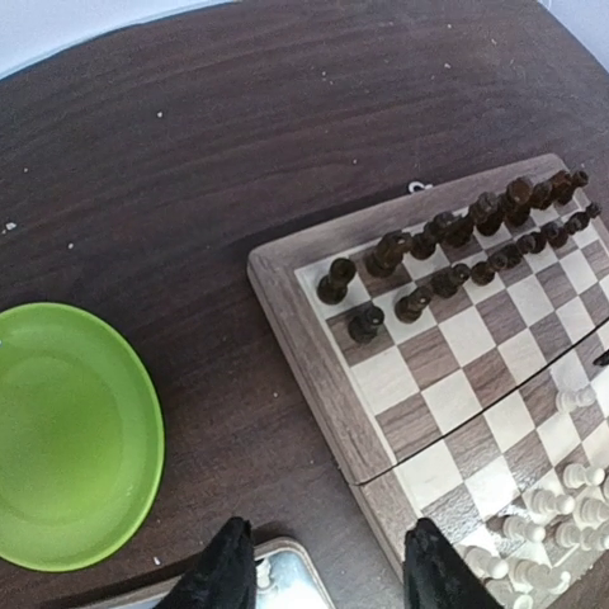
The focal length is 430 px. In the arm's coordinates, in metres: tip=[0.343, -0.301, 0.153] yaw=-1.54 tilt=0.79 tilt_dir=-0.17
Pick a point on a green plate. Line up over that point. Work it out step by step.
Green plate: pixel (51, 440)
Going straight down, the gripper lands at: (279, 495)
Offset right in the picture ~ -0.134 m
Offset up in the picture ~ 0.018 m
Picture right, in the arm's axes = (cos(yaw), sin(yaw)) = (cos(-1.54), sin(-1.54)) = (0.031, -1.000)
Picture up, in the arm's axes = (-sin(yaw), cos(yaw)) = (1.000, 0.031)
Move = offset right * picture right + offset up * picture up = -0.134 * (0.031, -1.000) + 0.018 * (1.000, 0.031) = (0.014, 0.135) m
New position = tip + move = (0.343, -0.301) + (0.014, 0.135) = (0.357, -0.166) m
Length of the move = sqrt(0.014**2 + 0.135**2) = 0.136 m
Lined up already (within 0.02 m)? 0.136 >= 0.02, so no
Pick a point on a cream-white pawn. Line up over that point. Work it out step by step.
Cream-white pawn: pixel (519, 529)
Going straight down, the gripper lands at: (279, 495)
Offset right in the picture ~ 0.135 m
Offset up in the picture ~ -0.026 m
Picture right, in the arm's axes = (cos(yaw), sin(yaw)) = (cos(-1.54), sin(-1.54)) = (0.031, -1.000)
Picture up, in the arm's axes = (-sin(yaw), cos(yaw)) = (1.000, 0.031)
Move = offset right * picture right + offset up * picture up = 0.135 * (0.031, -1.000) + (-0.026) * (1.000, 0.031) = (-0.022, -0.136) m
New position = tip + move = (0.343, -0.301) + (-0.022, -0.136) = (0.321, -0.437) m
Length of the move = sqrt((-0.022)**2 + (-0.136)**2) = 0.138 m
Lined up already (within 0.02 m)? 0.138 >= 0.02, so no
